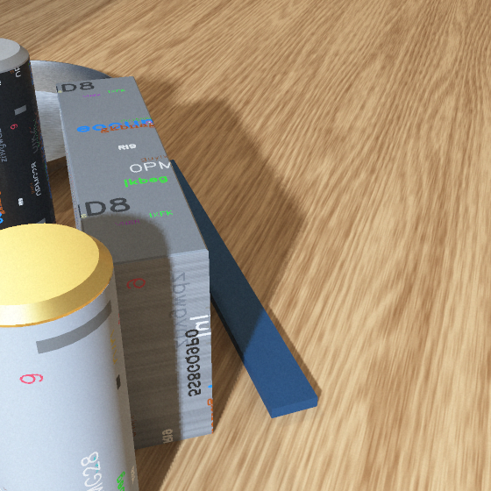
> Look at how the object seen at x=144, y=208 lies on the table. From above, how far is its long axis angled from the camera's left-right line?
around 74 deg
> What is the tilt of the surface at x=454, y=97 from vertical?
around 90 deg
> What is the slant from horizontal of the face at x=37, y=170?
around 90 deg
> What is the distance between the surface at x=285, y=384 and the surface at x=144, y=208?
around 4.6 inches
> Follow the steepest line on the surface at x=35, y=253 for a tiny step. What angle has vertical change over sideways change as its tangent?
around 0 deg
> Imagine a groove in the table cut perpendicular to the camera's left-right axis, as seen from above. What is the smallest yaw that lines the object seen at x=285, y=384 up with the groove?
around 20 deg
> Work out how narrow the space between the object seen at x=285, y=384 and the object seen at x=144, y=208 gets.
around 0.6 inches
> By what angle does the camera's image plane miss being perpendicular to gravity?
around 56 deg
